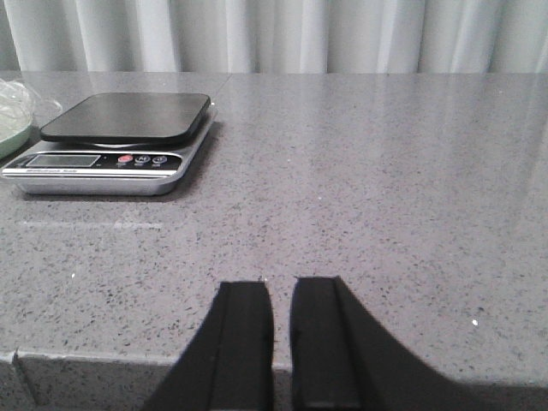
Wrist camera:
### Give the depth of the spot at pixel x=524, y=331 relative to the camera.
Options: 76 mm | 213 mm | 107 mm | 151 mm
213 mm

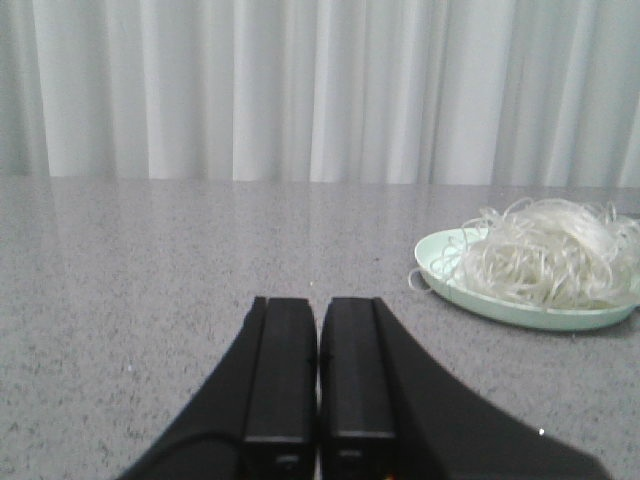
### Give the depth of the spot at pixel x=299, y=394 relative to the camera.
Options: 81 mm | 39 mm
81 mm

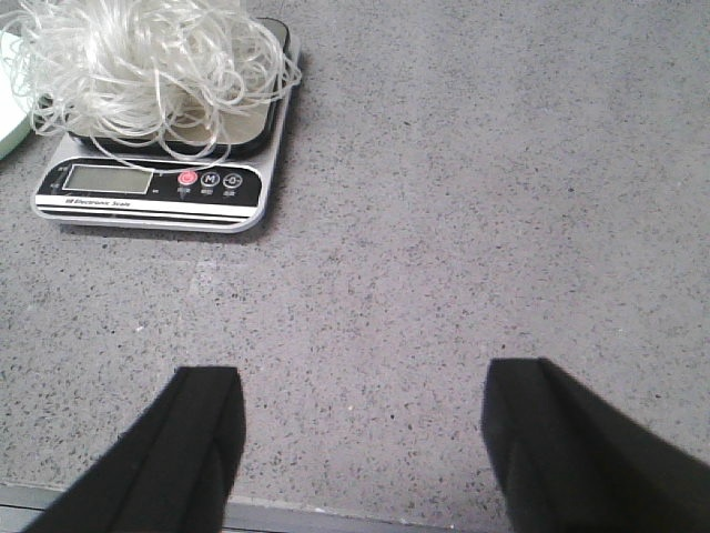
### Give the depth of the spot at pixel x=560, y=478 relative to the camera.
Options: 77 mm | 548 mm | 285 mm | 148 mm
77 mm

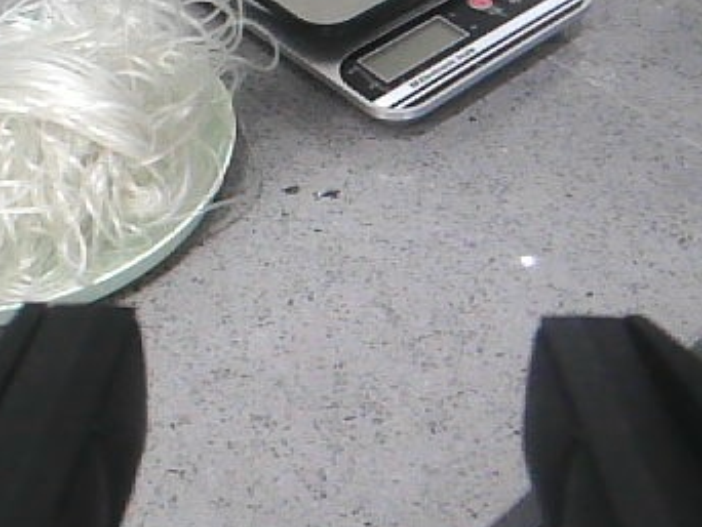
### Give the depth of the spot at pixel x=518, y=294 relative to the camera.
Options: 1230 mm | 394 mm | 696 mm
394 mm

